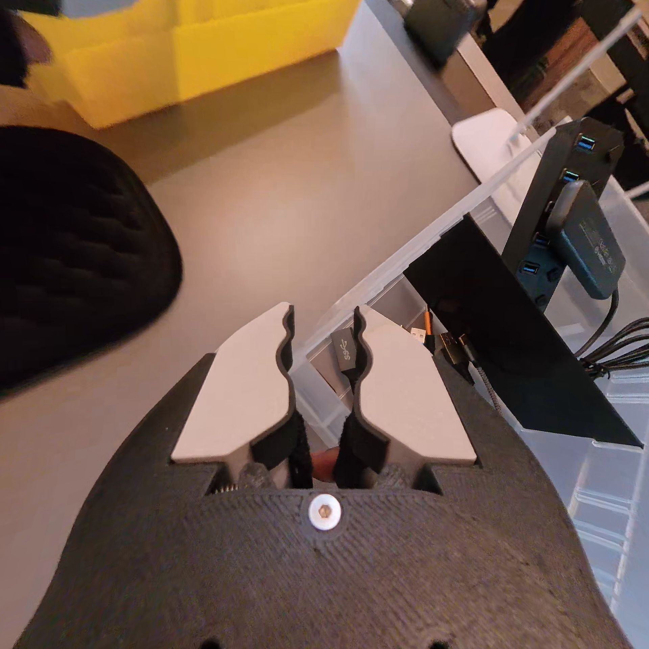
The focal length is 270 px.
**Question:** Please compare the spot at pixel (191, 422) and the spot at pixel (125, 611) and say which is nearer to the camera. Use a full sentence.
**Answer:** Looking at the spot at pixel (191, 422) and the spot at pixel (125, 611), the camera sits closer to the spot at pixel (125, 611).

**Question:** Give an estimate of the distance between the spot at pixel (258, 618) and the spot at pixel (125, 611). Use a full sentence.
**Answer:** The spot at pixel (125, 611) lies at a distance from the spot at pixel (258, 618) of about 19 mm.

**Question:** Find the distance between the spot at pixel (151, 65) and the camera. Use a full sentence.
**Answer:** The spot at pixel (151, 65) sits 159 mm from the camera.

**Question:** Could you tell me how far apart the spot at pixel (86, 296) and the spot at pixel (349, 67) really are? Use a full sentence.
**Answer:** The spot at pixel (86, 296) and the spot at pixel (349, 67) are 335 mm apart.

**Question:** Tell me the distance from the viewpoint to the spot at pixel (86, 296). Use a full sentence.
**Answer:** In this image, the depth of the spot at pixel (86, 296) is roughly 136 mm.

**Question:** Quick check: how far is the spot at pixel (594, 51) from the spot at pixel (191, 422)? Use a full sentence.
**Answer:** The spot at pixel (594, 51) and the spot at pixel (191, 422) sit about 471 mm from each other.

